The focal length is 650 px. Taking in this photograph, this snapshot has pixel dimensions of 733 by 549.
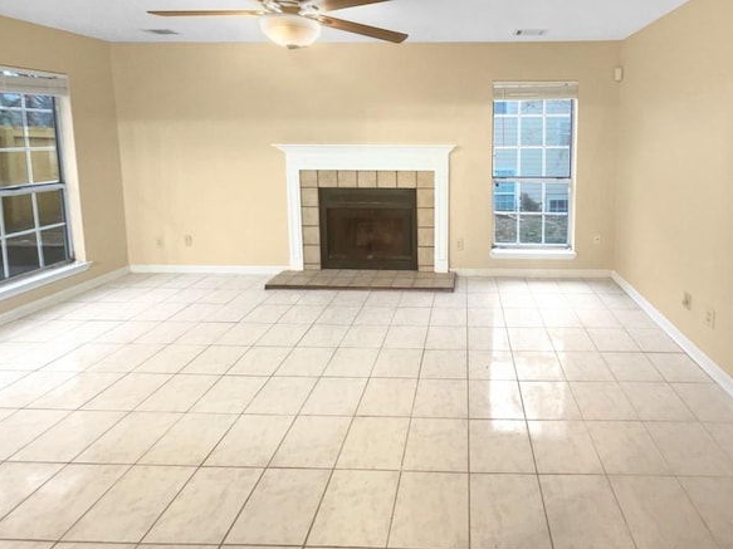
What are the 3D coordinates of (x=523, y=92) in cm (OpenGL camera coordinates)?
(140, 163, -577)

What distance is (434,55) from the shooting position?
228 inches

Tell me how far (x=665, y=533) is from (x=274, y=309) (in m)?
3.47

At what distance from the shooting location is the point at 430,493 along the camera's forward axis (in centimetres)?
244

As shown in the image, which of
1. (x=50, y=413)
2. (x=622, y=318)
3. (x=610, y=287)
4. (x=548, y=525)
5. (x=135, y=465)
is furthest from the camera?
(x=610, y=287)

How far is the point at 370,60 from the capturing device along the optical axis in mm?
5849

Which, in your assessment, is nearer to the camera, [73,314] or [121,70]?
[73,314]

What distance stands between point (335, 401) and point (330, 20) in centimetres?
211

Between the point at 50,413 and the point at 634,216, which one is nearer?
the point at 50,413

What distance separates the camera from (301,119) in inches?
239

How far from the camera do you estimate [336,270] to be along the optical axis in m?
6.28

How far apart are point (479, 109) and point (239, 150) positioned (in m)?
2.27

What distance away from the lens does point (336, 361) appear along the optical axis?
12.8 ft

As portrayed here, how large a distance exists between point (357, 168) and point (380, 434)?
360 cm

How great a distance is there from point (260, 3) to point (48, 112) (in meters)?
2.82

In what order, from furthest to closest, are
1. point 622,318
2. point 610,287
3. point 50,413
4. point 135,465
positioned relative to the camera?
point 610,287
point 622,318
point 50,413
point 135,465

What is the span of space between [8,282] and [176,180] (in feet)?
6.13

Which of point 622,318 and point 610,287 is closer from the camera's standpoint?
point 622,318

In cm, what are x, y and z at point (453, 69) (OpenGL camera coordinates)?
(78, 183, -579)

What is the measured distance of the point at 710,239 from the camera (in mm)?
3609

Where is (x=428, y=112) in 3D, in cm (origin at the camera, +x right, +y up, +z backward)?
(56, 148, -590)

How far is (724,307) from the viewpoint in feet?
11.2

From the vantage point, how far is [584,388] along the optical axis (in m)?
3.40
